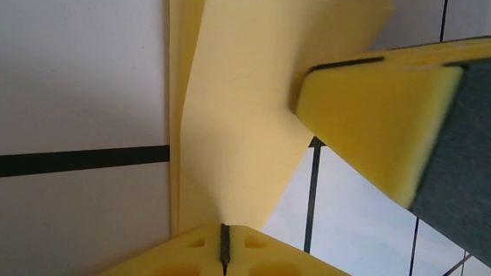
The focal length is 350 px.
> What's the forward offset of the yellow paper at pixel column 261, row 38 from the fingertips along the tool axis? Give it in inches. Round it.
approximately 1 inch
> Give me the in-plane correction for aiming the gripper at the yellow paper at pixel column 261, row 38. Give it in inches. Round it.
right: 0 inches, up: 2 inches
